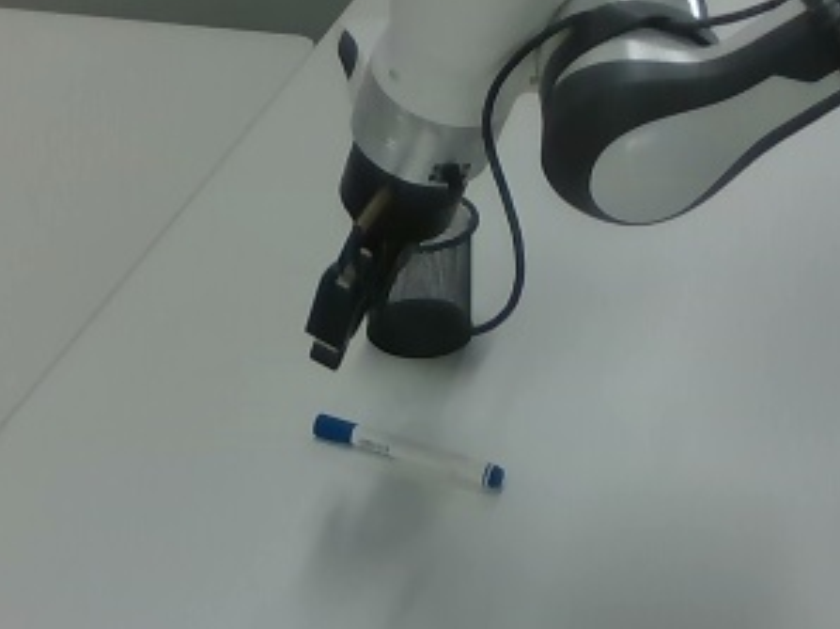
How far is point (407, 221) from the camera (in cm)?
102.5
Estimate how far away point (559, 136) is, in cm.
88.5
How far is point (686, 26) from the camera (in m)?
0.895
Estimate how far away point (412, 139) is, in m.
0.970
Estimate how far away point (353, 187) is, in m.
1.030
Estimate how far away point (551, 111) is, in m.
0.903
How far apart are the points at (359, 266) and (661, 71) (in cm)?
24.8
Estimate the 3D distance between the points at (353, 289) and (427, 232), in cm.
5.6
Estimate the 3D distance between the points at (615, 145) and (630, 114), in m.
0.017
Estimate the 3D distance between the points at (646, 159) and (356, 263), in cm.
23.3
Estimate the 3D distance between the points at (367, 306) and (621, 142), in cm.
25.7
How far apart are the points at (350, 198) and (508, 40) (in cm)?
16.0
